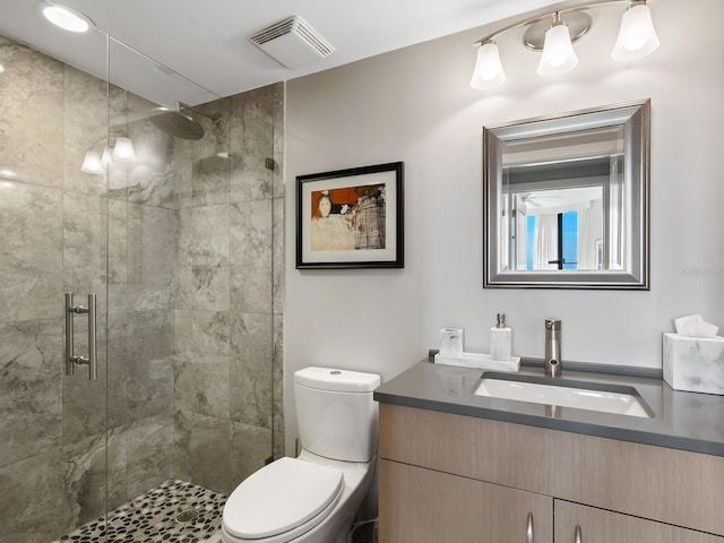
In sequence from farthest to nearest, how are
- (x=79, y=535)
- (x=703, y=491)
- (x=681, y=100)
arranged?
(x=79, y=535)
(x=681, y=100)
(x=703, y=491)

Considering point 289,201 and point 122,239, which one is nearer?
point 122,239

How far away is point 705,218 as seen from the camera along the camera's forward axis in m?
1.31

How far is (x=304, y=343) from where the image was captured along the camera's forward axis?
2029mm

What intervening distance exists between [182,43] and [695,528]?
2432mm

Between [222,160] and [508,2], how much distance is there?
137 cm

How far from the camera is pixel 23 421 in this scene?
157cm

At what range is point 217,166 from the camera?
1.82 metres

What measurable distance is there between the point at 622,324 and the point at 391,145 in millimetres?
1193

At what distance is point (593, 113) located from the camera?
144 centimetres

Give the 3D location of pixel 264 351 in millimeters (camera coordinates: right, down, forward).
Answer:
(-519, 423, 2062)

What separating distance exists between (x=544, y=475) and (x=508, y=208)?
98cm

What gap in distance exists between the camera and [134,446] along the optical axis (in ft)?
5.38

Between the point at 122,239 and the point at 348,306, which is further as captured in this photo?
the point at 348,306

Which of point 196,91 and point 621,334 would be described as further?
point 196,91

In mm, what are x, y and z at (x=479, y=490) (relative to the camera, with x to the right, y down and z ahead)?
(332, 620, 1102)

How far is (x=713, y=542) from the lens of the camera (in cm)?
88

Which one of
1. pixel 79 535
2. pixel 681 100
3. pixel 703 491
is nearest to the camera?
pixel 703 491

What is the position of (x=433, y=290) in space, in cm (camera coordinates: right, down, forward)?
(32, 8, 171)

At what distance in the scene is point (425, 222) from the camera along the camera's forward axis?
1.73 m

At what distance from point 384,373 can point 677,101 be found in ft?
5.01

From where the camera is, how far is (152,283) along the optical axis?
161cm

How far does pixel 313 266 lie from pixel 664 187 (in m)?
1.47
